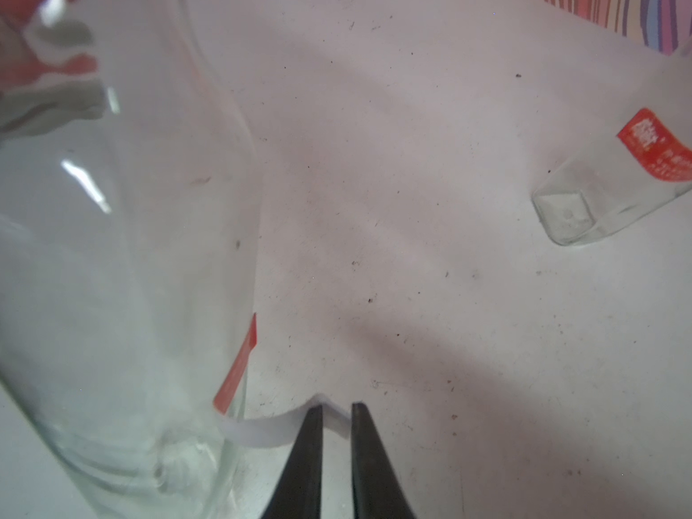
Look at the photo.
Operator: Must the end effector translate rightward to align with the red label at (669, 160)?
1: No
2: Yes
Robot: 2: Yes
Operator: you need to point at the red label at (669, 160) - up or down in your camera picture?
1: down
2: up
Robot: 2: up
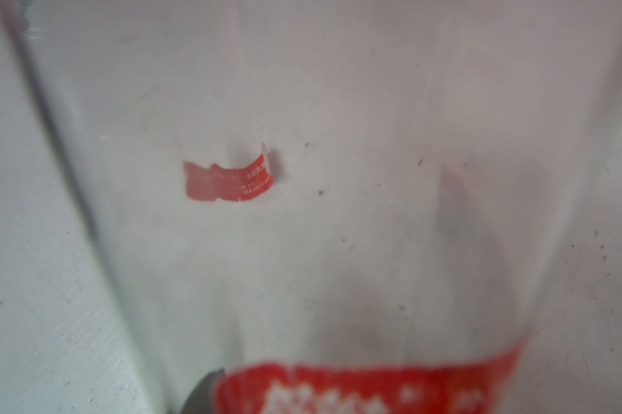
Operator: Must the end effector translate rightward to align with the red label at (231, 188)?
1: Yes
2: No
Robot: 2: No
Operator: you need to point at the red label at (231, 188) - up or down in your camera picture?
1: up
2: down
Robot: 1: up
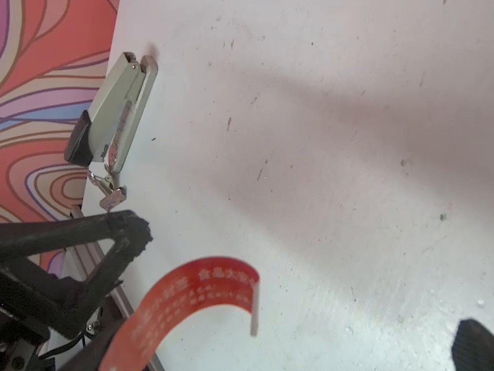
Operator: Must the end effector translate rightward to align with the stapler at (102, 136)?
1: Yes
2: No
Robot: 2: No
